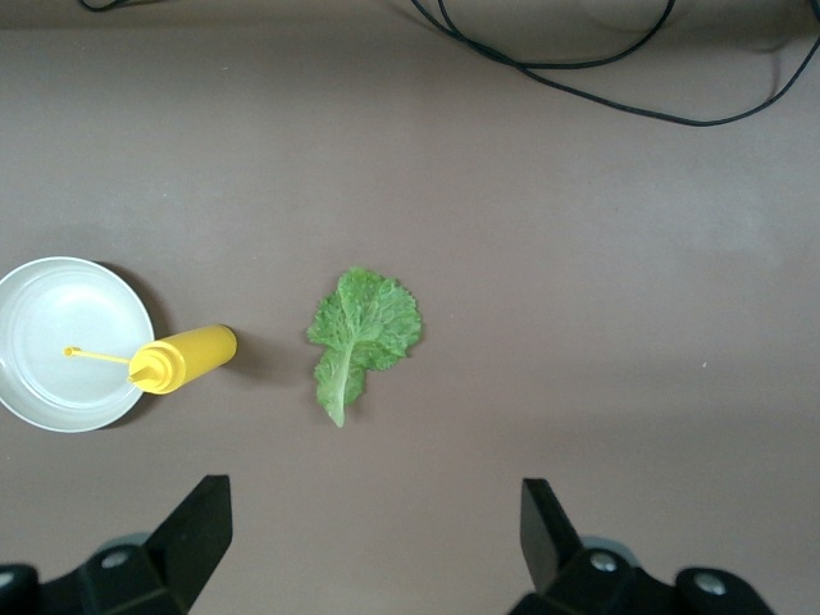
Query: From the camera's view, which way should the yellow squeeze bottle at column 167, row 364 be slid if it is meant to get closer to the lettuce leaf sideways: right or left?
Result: right
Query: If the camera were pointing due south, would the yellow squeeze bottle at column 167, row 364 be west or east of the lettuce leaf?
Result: east
